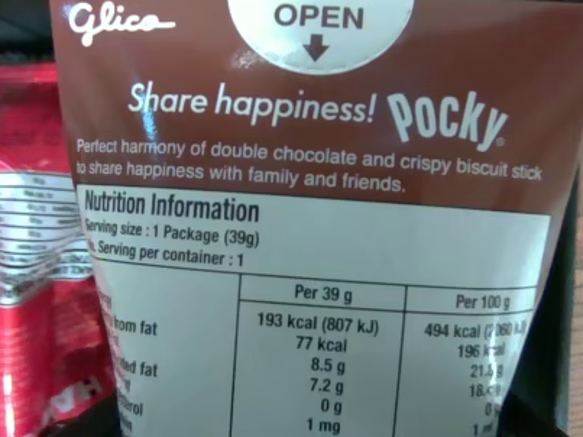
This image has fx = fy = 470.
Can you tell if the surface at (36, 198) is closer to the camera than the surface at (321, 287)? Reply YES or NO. NO
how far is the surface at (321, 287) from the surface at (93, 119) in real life ~3.7 cm
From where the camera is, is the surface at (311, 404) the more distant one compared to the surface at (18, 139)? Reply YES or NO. NO
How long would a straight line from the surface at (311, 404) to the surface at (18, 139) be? ~9.9 cm
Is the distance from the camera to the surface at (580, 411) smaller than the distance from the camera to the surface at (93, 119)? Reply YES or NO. NO
